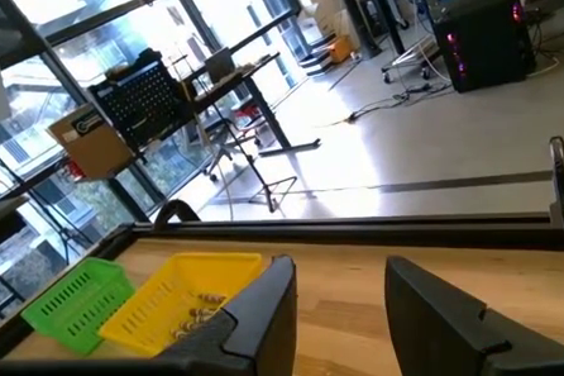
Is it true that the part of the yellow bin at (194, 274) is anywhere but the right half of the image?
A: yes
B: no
A
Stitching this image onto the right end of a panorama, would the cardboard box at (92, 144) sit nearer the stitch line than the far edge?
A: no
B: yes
B
